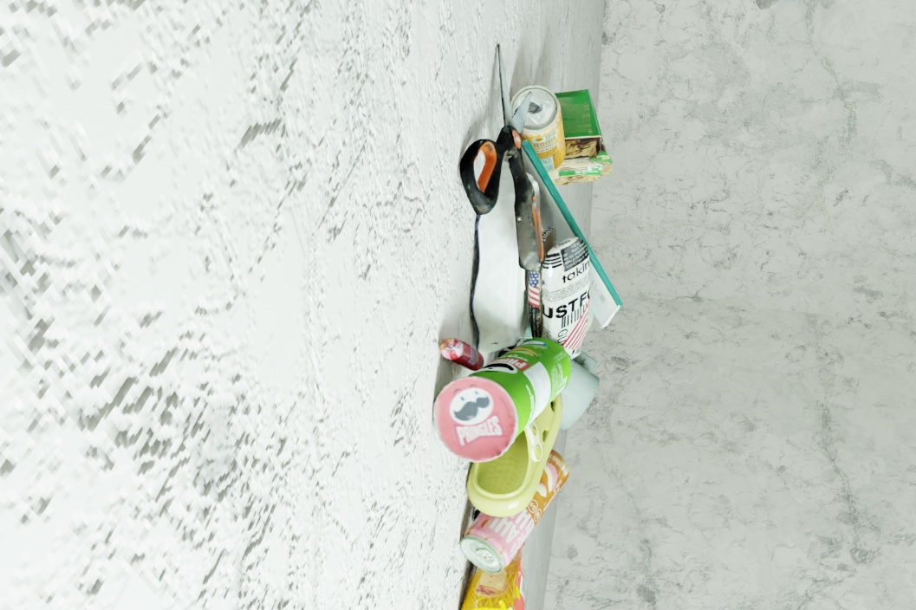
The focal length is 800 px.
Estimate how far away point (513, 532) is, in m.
0.857
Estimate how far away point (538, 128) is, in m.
0.910
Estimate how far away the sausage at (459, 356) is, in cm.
70.6
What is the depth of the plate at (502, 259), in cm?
84.7
